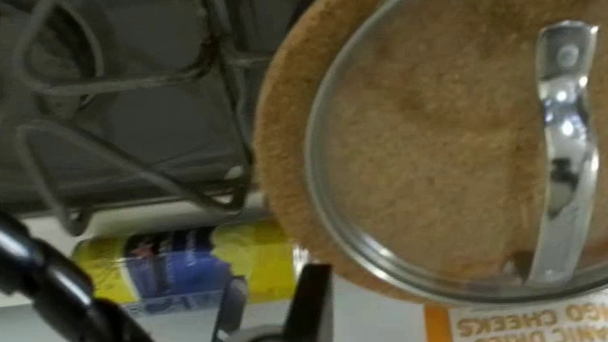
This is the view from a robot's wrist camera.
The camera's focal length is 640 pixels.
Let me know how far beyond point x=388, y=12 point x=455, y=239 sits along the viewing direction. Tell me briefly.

By about 71 millimetres.

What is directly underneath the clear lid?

A round cork mat.

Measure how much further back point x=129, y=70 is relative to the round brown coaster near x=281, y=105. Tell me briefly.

152 millimetres.

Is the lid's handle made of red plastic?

No, it's shiny silver metal.

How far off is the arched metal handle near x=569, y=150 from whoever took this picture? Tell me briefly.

About 207 millimetres from the camera.

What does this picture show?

A glass lid with a metal handle lies on a round cork mat beside a stove's burner grates, with a yellow and blue item and an upside-down printed package nearby.

